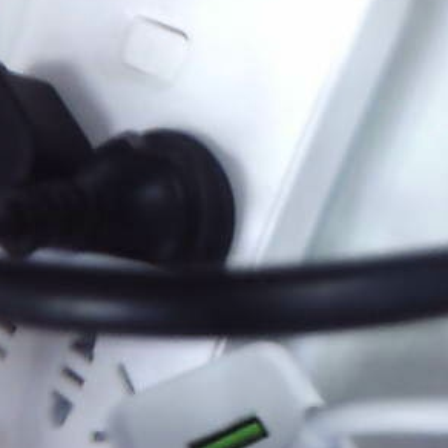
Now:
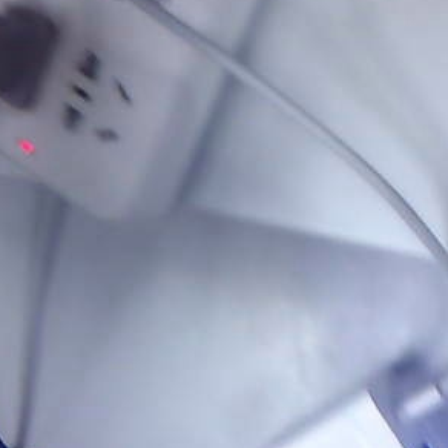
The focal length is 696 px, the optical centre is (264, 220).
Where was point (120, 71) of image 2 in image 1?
out of view
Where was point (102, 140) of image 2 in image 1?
out of view
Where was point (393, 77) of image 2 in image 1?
out of view
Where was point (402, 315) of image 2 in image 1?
out of view
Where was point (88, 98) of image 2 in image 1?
out of view
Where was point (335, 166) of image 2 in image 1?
out of view
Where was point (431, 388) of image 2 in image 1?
out of view
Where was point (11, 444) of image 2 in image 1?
out of view
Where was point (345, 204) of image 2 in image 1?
out of view
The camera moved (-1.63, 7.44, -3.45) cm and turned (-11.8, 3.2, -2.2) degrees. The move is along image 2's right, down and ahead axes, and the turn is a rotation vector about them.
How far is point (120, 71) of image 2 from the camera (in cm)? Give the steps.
Match in image 1: out of view, so can't triangulate
Depth ≈ 20.1 cm
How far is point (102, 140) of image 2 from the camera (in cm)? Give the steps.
Match in image 1: out of view, so can't triangulate
Depth ≈ 20.5 cm
